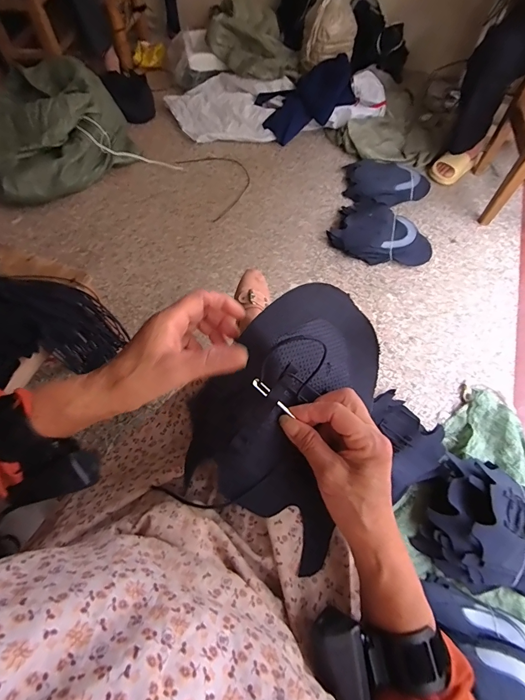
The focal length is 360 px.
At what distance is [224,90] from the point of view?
4.581ft

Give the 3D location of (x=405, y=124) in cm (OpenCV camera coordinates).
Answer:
(56.5, -89.3, 141.0)

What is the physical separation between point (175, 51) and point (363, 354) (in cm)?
167.2

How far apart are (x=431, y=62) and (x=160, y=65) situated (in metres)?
1.20

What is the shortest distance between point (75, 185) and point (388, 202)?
1.08 m

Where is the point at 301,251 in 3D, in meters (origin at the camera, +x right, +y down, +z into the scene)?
(0.127, -0.320, 1.156)

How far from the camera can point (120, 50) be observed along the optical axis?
1.53 meters

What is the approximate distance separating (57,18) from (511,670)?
2151 mm

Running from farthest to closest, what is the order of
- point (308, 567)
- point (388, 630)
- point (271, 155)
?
1. point (271, 155)
2. point (308, 567)
3. point (388, 630)

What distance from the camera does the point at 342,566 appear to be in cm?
33.0

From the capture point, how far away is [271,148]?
1399 millimetres

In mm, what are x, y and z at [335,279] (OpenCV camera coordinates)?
(221, -214, 1087)

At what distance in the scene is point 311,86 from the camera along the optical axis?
1337mm

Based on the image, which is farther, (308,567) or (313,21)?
(313,21)

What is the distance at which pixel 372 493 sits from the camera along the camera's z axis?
0.918ft

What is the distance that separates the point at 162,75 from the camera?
4.946 feet

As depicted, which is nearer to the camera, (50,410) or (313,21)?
(50,410)

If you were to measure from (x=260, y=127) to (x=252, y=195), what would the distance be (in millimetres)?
336

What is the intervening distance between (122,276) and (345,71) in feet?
3.63

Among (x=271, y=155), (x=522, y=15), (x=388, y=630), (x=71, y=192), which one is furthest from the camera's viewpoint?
(x=271, y=155)

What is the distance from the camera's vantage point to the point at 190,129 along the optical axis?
1.42 m

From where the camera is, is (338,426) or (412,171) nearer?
(338,426)

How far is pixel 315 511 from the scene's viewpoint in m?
0.33
